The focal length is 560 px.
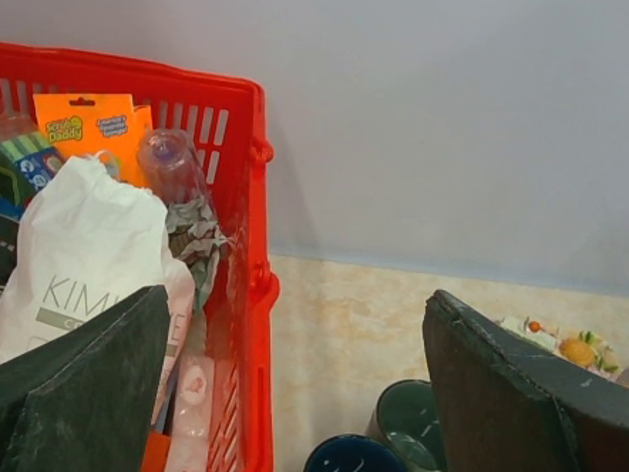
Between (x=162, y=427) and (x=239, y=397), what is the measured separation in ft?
0.414

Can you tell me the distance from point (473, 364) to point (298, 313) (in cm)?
56.6

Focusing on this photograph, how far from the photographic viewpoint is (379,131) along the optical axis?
65.3cm

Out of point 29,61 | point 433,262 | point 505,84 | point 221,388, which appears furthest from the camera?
point 433,262

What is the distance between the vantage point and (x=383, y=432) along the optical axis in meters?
0.480

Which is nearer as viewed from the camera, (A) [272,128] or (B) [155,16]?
(B) [155,16]

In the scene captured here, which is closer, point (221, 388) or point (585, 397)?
point (585, 397)

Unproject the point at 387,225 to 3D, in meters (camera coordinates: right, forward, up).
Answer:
(0.096, 0.741, 0.014)

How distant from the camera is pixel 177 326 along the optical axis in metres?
0.395

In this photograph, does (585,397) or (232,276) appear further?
(232,276)

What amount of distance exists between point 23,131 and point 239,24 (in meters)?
0.237

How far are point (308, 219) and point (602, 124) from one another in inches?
14.55

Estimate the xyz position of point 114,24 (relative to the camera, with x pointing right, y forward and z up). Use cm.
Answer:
(-20.4, 55.4, 21.6)

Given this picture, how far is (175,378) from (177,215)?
0.549 ft

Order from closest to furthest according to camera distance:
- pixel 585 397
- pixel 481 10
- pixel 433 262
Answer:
pixel 585 397 → pixel 481 10 → pixel 433 262

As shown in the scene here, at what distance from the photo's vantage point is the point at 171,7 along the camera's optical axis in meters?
0.548

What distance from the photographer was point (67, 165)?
0.386m

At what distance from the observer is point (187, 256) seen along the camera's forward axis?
492 millimetres

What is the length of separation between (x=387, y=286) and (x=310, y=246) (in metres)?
0.115

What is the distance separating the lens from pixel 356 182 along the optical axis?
2.286ft

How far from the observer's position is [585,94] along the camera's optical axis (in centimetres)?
63.7

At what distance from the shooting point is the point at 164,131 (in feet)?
1.691

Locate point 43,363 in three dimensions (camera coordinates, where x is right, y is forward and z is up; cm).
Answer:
(-4.6, 9.2, -2.2)
